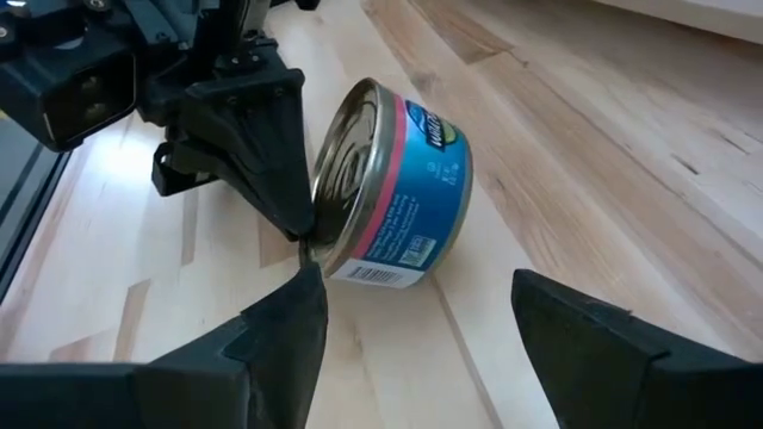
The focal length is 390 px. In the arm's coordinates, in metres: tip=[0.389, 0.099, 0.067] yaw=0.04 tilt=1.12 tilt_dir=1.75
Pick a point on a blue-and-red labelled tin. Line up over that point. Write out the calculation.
Blue-and-red labelled tin: pixel (394, 168)
Spot straight below the gripper: (462, 371)
Offset right in the picture ≈ -0.006 m
Offset up in the picture ≈ 0.037 m
Picture right, in the arm's axes = (cos(yaw), sin(yaw)) = (cos(0.04), sin(0.04)) = (0.999, 0.040)
Picture up, in the arm's axes = (-sin(yaw), cos(yaw)) = (-0.040, 0.999)
Move = offset right * picture right + offset up * picture up = -0.006 * (0.999, 0.040) + 0.037 * (-0.040, 0.999) = (-0.007, 0.037) m
Goal = tip + move = (0.389, 0.099) + (-0.007, 0.037) = (0.382, 0.136) m
Distance to move = sqrt((-0.007)^2 + 0.037^2) = 0.038 m
Lined up before the move (within 0.02 m)? 0.038 >= 0.02, so no
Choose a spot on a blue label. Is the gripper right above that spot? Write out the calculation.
Blue label: pixel (414, 231)
Spot straight below the gripper: (462, 371)
Offset right in the picture ≈ -0.004 m
Offset up in the picture ≈ 0.028 m
Picture right, in the arm's axes = (cos(yaw), sin(yaw)) = (cos(0.04), sin(0.04)) = (0.999, 0.040)
Picture up, in the arm's axes = (-sin(yaw), cos(yaw)) = (-0.040, 0.999)
Move = offset right * picture right + offset up * picture up = -0.004 * (0.999, 0.040) + 0.028 * (-0.040, 0.999) = (-0.005, 0.028) m
Goal = tip + move = (0.389, 0.099) + (-0.005, 0.028) = (0.384, 0.127) m
Distance to move = sqrt((-0.005)^2 + 0.028^2) = 0.028 m
Lined up (within 0.02 m)? 0.028 >= 0.02, so no
